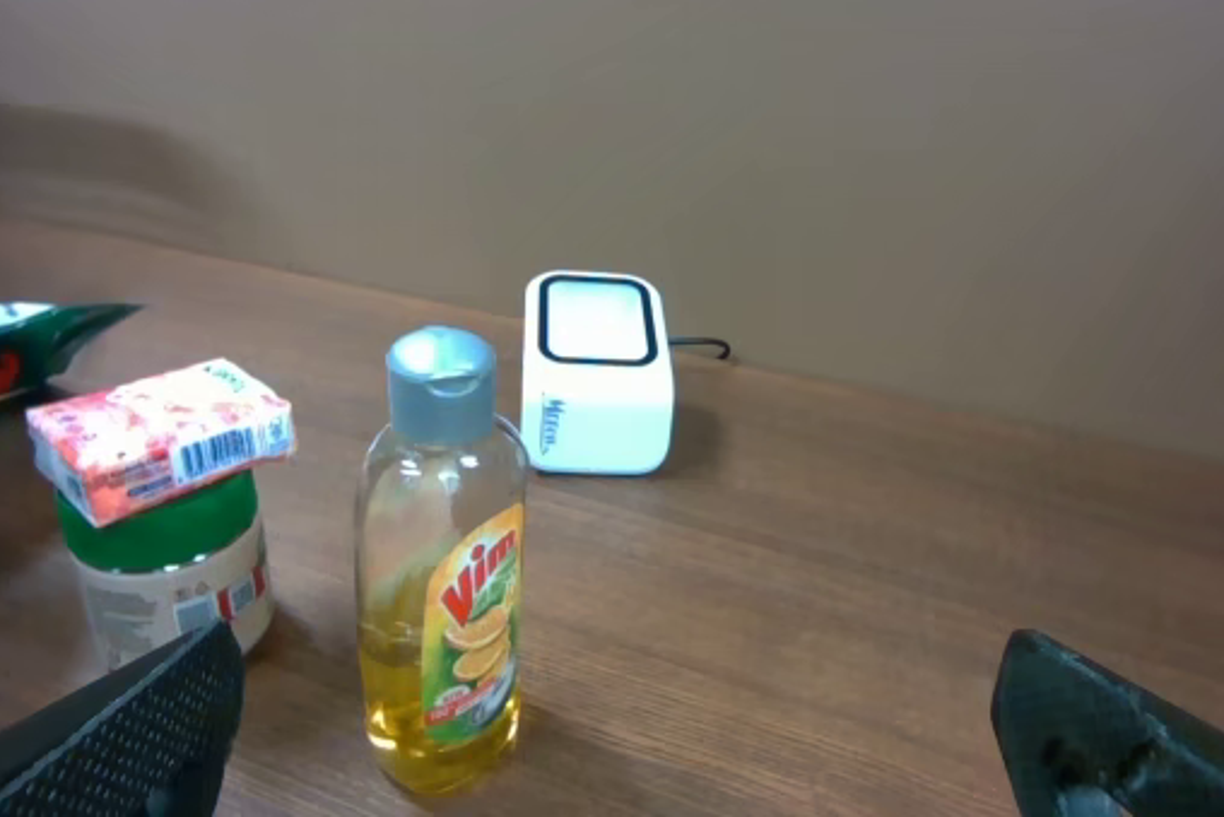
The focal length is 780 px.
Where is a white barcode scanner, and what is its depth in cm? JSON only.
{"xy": [596, 415], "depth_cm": 45.5}
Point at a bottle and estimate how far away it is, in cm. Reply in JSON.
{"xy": [442, 483], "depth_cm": 22.7}
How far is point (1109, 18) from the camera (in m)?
0.475
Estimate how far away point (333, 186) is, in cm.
69.3
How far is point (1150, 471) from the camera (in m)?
0.537
